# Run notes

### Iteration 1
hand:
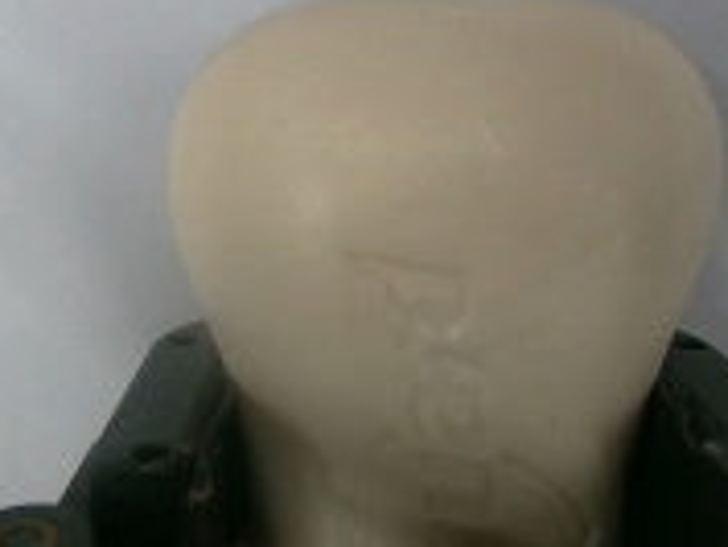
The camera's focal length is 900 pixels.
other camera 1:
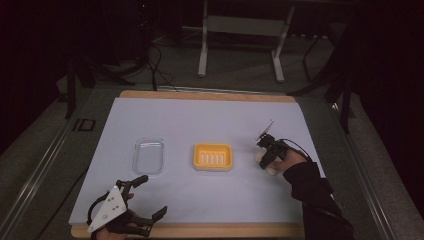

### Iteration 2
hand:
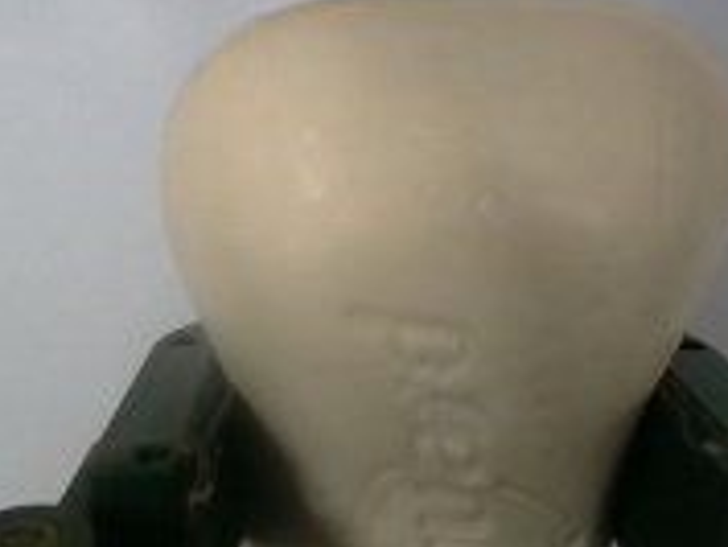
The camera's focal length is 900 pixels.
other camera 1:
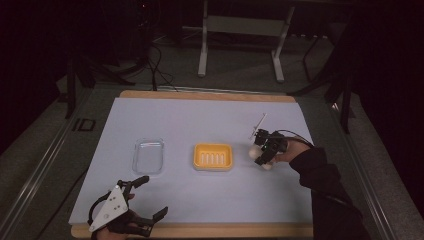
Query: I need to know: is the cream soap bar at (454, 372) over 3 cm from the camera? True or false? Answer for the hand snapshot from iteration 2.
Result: True.
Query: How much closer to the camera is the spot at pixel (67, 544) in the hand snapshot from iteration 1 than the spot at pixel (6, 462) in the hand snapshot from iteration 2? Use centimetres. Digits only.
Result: 9.9
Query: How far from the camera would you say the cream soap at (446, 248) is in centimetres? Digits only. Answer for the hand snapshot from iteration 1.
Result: 6.6
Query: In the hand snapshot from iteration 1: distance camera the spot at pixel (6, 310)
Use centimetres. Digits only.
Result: 11.1
